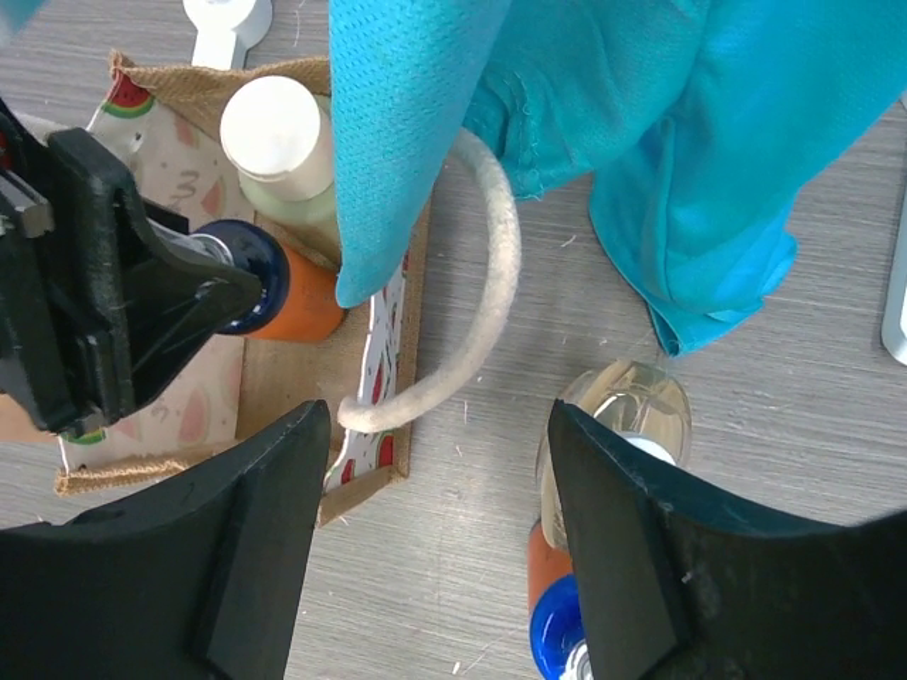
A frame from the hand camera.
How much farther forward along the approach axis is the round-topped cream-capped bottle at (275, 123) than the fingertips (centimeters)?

15 centimeters along the approach axis.

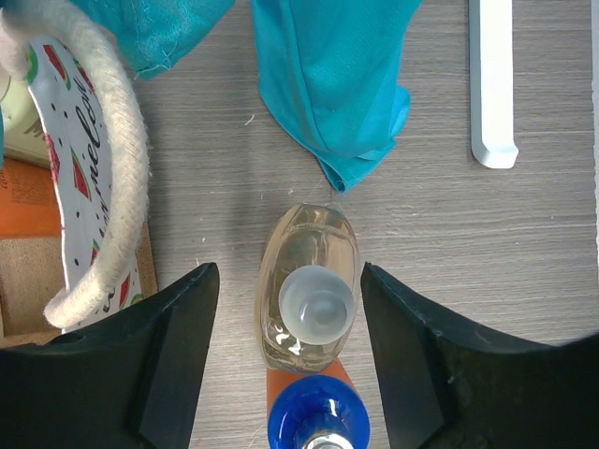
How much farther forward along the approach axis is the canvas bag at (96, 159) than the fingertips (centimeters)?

10 centimeters along the approach axis.

